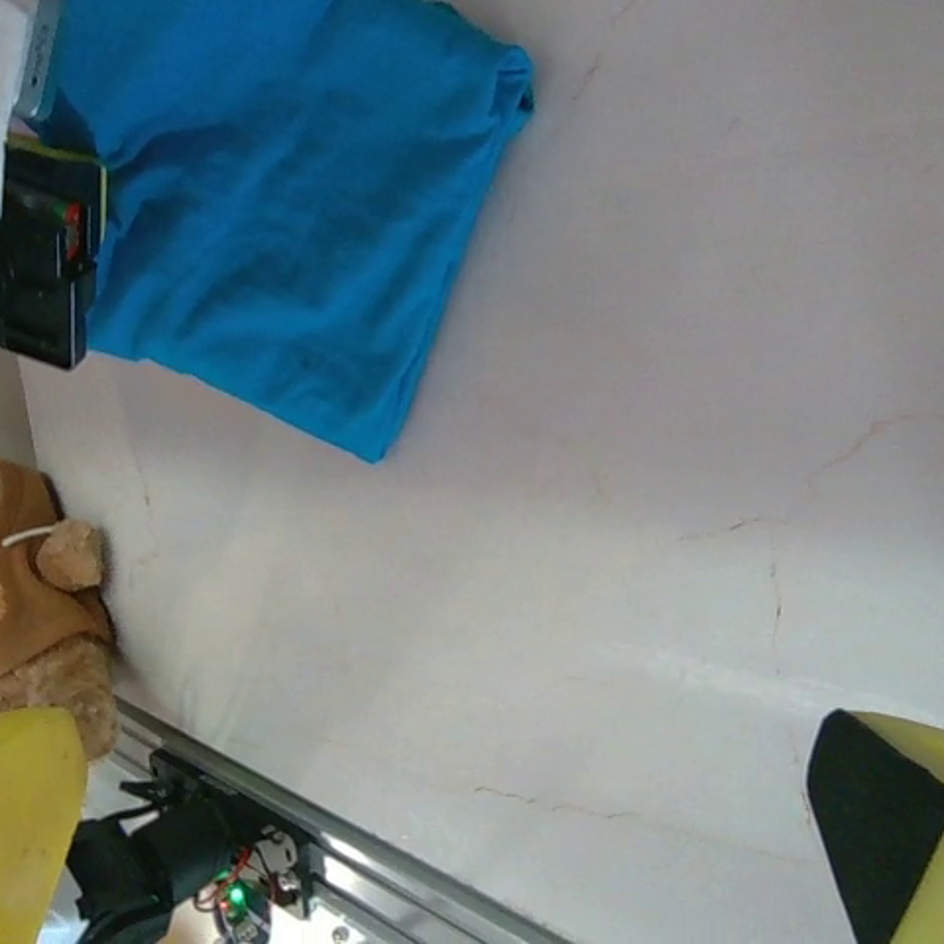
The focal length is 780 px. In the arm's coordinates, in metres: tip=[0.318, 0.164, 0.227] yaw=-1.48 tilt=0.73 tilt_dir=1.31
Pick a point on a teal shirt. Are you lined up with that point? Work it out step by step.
Teal shirt: at (288, 219)
Where the gripper would land if lowered vertically: (868, 462)
Gap right in the image ≈ -0.230 m
Gap up in the image ≈ 0.084 m
Image right, in the arm's axes = (cos(yaw), sin(yaw)) = (cos(-1.48), sin(-1.48)) = (0.091, -0.996)
Image up, in the arm's axes = (-sin(yaw), cos(yaw)) = (0.996, 0.091)
Move = gap right · image right + gap up · image up = -0.230 · (0.091, -0.996) + 0.084 · (0.996, 0.091) = (0.063, 0.237) m
Goal = tip + move = (0.318, 0.164) + (0.063, 0.237) = (0.381, 0.401) m
Distance to move = √(0.063² + 0.237²) = 0.245 m
Lined up (within 0.02 m)? 0.245 ≥ 0.02, so no
